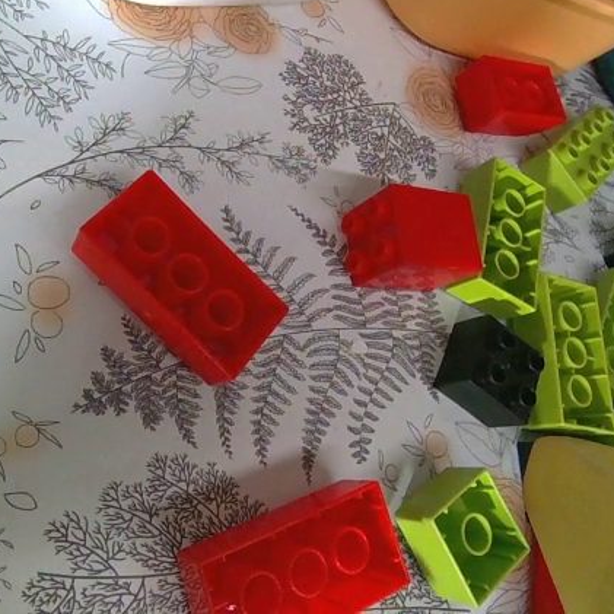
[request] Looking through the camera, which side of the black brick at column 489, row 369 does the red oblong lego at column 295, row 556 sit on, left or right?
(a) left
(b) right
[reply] a
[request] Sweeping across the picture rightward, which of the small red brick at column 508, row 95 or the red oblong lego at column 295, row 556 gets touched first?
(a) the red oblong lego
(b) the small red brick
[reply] a
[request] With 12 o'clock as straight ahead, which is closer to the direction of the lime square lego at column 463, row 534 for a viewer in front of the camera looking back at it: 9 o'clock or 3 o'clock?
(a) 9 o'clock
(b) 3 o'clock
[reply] a
